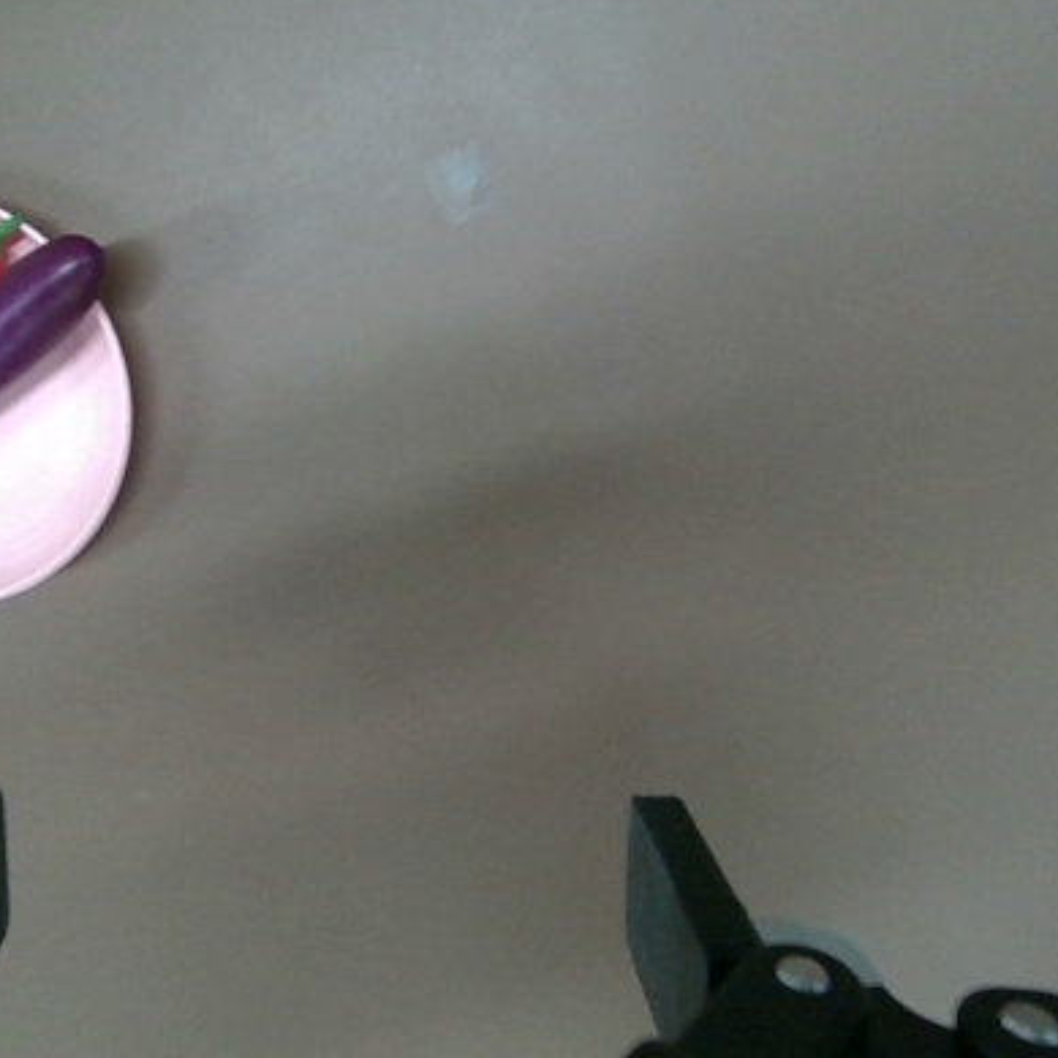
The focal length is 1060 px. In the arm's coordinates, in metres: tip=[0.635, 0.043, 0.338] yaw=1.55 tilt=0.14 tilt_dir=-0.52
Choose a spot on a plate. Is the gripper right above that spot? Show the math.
Plate: pixel (1, 501)
Where the gripper would land: (417, 392)
Gap right in the picture ≈ -0.205 m
Gap up in the picture ≈ -0.050 m
Picture right, in the arm's axes = (cos(yaw), sin(yaw)) = (cos(1.55), sin(1.55)) = (0.021, 1.000)
Picture up, in the arm's axes = (-sin(yaw), cos(yaw)) = (-1.000, 0.021)
Move = gap right × picture right + gap up × picture up = -0.205 × (0.021, 1.000) + (-0.050) × (-1.000, 0.021) = (0.046, -0.206) m
Target = tip + move = (0.635, 0.043) + (0.046, -0.206) = (0.681, -0.163) m
Length of the move = √(0.046² + (-0.206)²) = 0.211 m
Lined up (within 0.02 m)? 0.211 ≥ 0.02, so no
